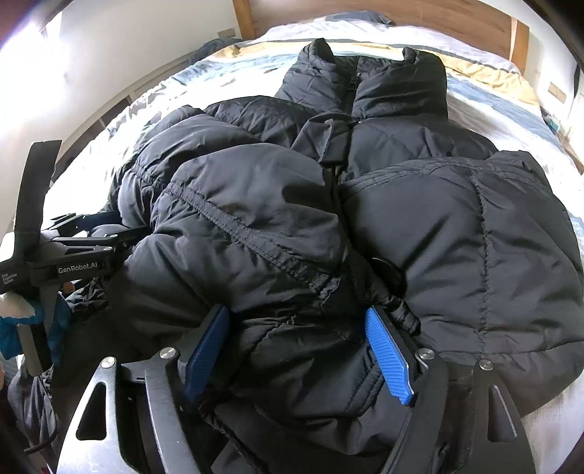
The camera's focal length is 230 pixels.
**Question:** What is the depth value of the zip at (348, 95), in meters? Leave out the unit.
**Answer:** 0.258

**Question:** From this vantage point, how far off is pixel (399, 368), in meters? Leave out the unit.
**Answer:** 0.067

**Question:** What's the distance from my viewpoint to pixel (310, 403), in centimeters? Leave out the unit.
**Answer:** 9.2

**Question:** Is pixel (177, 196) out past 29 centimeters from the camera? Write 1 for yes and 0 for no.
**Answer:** 0

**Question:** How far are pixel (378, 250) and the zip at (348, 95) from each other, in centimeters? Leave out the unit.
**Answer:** 25.5

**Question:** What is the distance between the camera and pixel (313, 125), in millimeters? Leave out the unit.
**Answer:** 219

